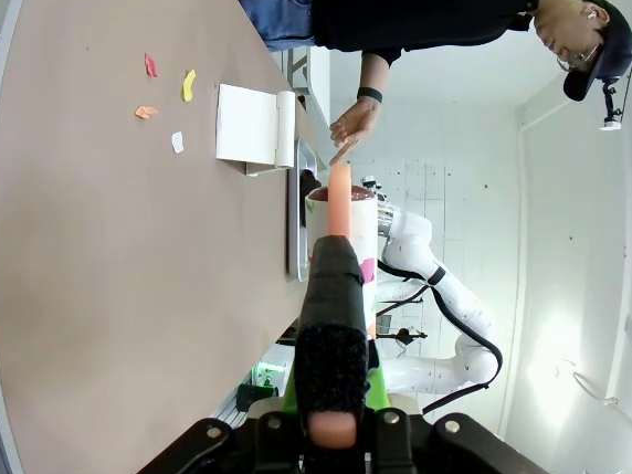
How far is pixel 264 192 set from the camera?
74.3 cm

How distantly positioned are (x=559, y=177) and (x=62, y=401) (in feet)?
11.395

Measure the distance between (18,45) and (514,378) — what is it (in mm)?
4319

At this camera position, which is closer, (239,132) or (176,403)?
(176,403)

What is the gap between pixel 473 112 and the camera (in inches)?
154.06

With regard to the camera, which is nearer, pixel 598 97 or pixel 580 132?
pixel 598 97

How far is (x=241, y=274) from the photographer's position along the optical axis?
2.016 feet

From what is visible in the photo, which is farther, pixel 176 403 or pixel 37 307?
pixel 176 403

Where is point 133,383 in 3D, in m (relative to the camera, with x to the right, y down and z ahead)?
(-0.160, 0.129, 0.311)

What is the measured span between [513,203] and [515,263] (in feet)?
1.987

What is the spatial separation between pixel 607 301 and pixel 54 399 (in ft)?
9.035

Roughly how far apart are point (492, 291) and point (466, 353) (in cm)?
305.4

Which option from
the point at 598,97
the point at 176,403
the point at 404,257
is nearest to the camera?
the point at 176,403

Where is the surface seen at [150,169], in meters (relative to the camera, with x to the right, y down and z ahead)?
(-0.151, -0.062, 0.344)

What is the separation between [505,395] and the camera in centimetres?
361.4

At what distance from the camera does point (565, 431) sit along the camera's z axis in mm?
2295

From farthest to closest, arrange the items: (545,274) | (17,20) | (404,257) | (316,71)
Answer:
(545,274)
(316,71)
(404,257)
(17,20)

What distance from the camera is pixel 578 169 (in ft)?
8.268

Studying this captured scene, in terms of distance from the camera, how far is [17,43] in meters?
0.169

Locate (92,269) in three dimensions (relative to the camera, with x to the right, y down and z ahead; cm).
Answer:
(-16.4, 2.3, 26.3)

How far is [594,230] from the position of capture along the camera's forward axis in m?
2.276

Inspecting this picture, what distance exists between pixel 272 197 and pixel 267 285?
0.574ft

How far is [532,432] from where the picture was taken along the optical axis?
2.869 m
